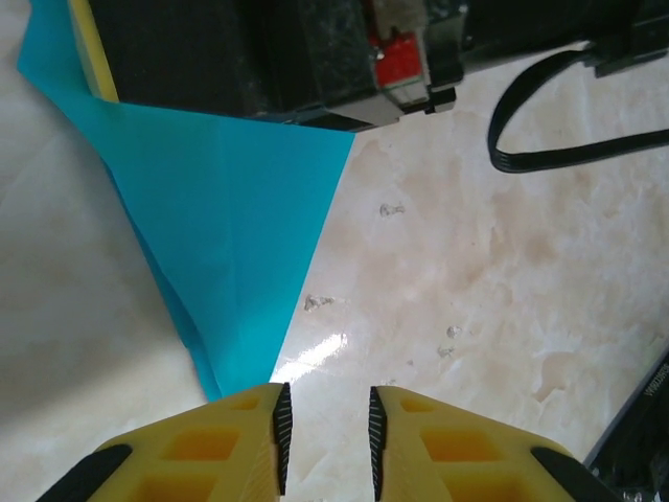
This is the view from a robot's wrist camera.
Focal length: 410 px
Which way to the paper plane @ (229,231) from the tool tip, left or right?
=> Left
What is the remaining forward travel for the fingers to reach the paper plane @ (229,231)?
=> About 2.5 in
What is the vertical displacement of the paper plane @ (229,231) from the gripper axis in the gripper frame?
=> Up: 0.6 in
